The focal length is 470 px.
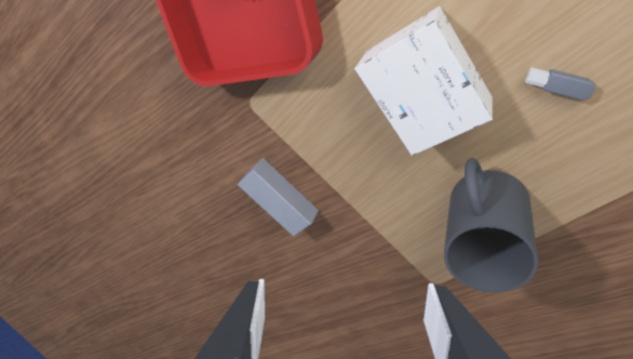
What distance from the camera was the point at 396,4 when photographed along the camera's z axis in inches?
15.89

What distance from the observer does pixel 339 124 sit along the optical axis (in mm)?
483

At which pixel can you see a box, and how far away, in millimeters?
(426,83), 382 millimeters

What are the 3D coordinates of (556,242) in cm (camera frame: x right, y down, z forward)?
(24.3, 6.4, 48.4)

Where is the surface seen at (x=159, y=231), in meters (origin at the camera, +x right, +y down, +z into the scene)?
(-0.222, 0.073, 0.663)

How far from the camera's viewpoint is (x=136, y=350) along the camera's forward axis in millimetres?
858

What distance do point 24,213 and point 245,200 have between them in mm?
407

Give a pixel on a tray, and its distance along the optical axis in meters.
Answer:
(217,15), 0.455 meters

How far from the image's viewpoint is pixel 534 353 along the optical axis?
1.879 feet

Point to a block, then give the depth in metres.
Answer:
(279,197), 0.523 metres

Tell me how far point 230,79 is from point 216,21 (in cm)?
6.2

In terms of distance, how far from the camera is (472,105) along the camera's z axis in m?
0.38

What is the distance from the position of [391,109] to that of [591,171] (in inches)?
7.67

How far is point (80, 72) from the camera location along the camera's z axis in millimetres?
552

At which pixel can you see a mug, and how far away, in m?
[490, 247], 0.474 m

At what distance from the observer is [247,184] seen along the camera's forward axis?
0.53 m

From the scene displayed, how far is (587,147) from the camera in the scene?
0.42 meters

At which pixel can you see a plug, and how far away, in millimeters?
(562, 83), 387 millimeters
